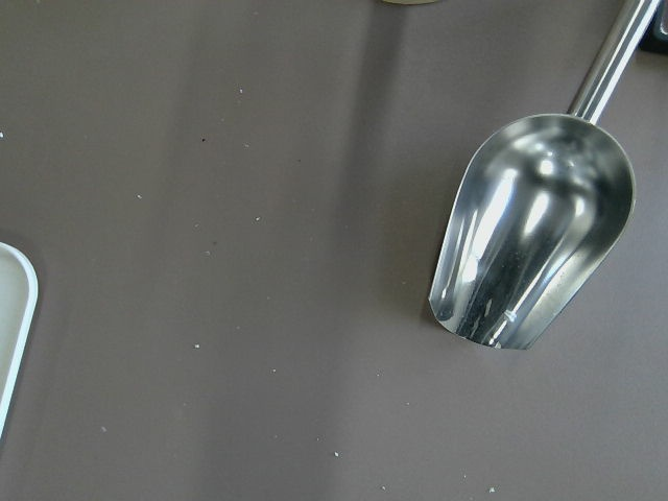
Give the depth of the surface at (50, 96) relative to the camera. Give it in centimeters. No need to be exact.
35 centimeters
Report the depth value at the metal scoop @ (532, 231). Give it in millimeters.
296 millimeters
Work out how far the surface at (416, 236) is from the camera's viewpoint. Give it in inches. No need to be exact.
13 inches
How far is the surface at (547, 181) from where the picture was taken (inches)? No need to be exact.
12 inches
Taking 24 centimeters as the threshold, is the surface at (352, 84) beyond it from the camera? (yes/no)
yes
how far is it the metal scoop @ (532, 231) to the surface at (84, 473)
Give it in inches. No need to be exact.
13 inches
